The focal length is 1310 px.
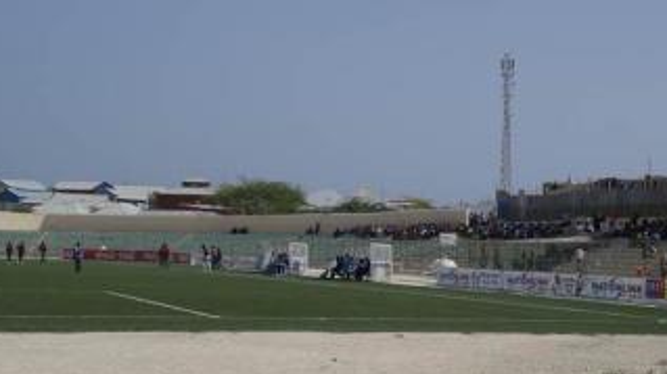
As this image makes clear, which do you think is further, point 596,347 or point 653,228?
point 653,228

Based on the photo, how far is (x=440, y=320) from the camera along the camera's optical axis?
117 feet

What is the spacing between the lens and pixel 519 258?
6681cm

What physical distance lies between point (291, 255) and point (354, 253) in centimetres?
371

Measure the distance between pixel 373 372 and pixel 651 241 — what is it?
42.8m

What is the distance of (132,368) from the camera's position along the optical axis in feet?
69.8

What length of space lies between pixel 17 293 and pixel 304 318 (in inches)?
506

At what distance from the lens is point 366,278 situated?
6785 centimetres

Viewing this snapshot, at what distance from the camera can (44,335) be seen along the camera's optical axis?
89.9ft

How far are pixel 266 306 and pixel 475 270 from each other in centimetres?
2328

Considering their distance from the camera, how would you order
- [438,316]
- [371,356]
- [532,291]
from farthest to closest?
[532,291]
[438,316]
[371,356]

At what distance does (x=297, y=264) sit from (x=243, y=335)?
47.5 m

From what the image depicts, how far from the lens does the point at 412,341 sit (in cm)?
2804

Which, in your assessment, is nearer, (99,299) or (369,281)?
(99,299)

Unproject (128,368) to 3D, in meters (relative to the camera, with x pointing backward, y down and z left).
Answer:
(-21.26, 2.91, 3.27)

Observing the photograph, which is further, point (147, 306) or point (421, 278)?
point (421, 278)

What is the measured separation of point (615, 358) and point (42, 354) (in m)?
10.5

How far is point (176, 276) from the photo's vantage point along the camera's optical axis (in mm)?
64142

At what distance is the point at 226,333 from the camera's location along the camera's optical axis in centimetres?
2920

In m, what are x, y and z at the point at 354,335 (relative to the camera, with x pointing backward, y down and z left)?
(-29.44, 3.32, -0.47)

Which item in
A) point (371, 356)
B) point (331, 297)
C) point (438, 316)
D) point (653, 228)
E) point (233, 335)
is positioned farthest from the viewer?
point (653, 228)

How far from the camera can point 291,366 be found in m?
22.2

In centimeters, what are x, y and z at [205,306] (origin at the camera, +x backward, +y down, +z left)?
(-3934, 354, 378)
